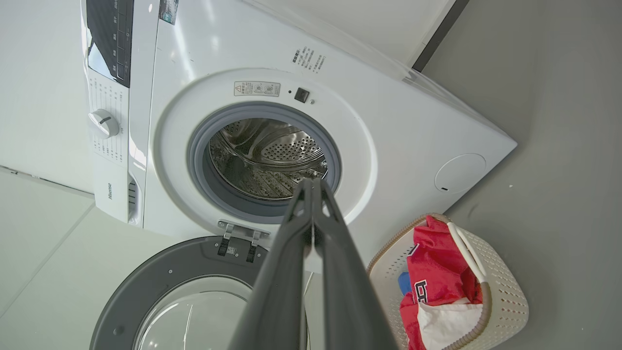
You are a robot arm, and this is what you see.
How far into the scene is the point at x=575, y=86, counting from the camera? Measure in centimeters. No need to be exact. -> approximately 44cm
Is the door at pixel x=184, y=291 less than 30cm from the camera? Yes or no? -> no
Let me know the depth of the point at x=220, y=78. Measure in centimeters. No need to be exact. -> approximately 41cm
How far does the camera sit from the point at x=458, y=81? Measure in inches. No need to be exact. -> approximately 29in
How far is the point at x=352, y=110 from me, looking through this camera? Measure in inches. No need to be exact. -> approximately 17in
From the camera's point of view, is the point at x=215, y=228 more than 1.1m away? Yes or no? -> no
